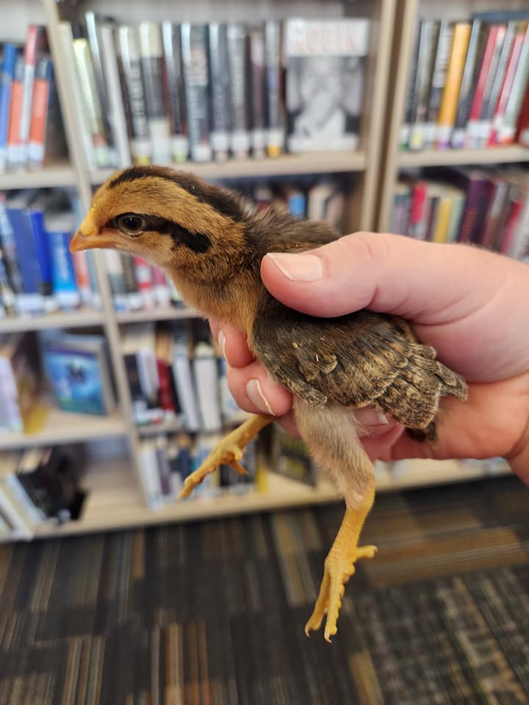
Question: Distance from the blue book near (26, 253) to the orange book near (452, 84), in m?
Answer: Roughly 0.829 m.

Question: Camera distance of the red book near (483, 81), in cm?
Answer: Roughly 133.2 cm.

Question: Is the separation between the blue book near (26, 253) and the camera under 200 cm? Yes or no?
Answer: Yes.

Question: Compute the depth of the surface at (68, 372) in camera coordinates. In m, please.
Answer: Roughly 1.549 m.

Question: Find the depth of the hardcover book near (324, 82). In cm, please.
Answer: Roughly 130.4 cm.

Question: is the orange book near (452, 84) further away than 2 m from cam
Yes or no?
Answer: No.

